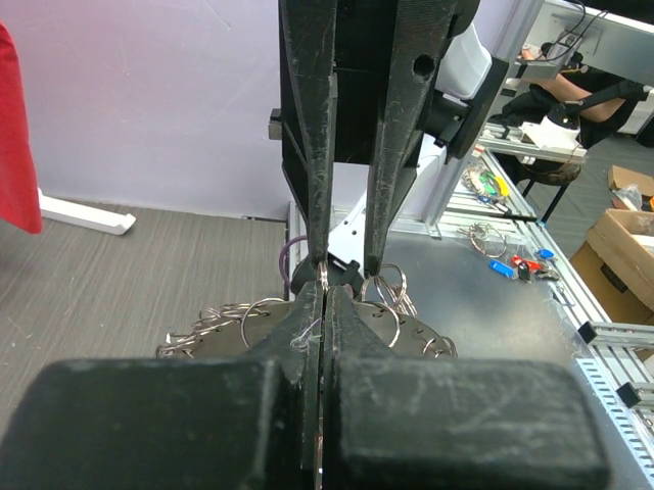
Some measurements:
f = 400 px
### what's the real distance point x=356, y=46 to point x=464, y=275
[inches] A rough figure will do.
~25 in

### Has point x=181, y=85 got more than 40 in of space between it and the camera? (Y/N)
N

### Tell me the distance between the camera and point x=182, y=222. [inches] A rough figure will do.
~28 in

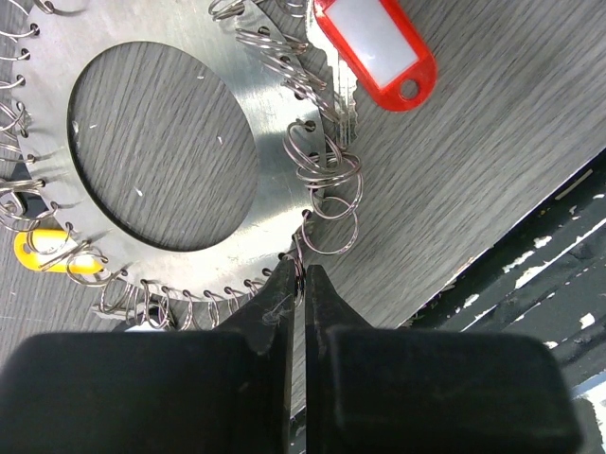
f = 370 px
### what's the real distance point x=548, y=231 to point x=361, y=74
[inches] A rough figure will do.
~3 in

### Has point x=548, y=231 got more than 7 in of space between it and the camera? (Y/N)
N

### Tell me the distance between the camera and point x=197, y=255. [inches] A rough figure will do.
~7 in

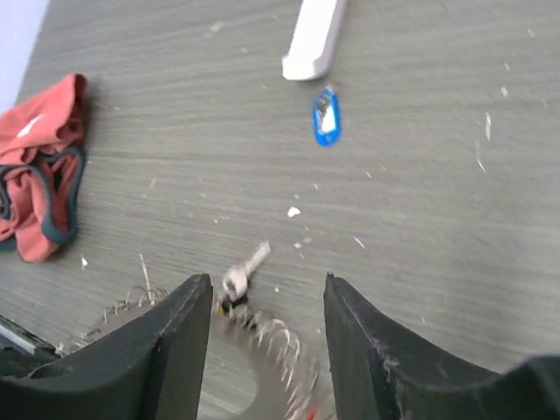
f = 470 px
### what's the real distance point x=60, y=280 to point x=461, y=353
[inches] A rough figure will do.
~18 in

### Has point x=398, y=351 got more than 1 in of space between it and the camera? (Y/N)
Y

### Tell me the distance between the camera and point x=390, y=359. [inches] A rough figure will do.
~3 in

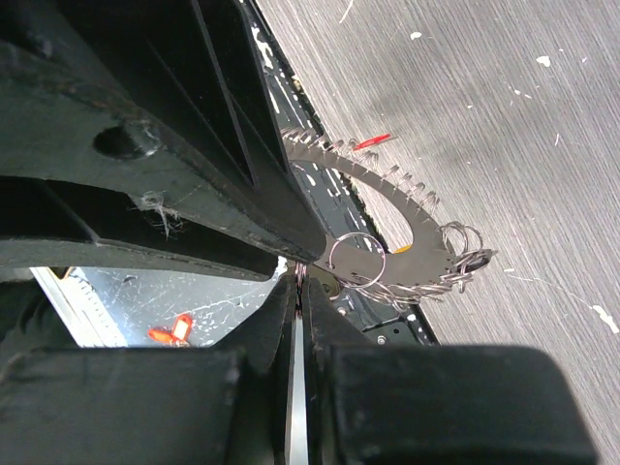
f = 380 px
### what's the real distance point x=242, y=286 to point x=204, y=58
[inches] A rough figure will do.
~17 in

### Has point x=574, y=127 got more than 30 in of space between it and the camera? (Y/N)
N

### Tell me the distance between the camera and point x=590, y=409. [inches] A rough figure will do.
~15 in

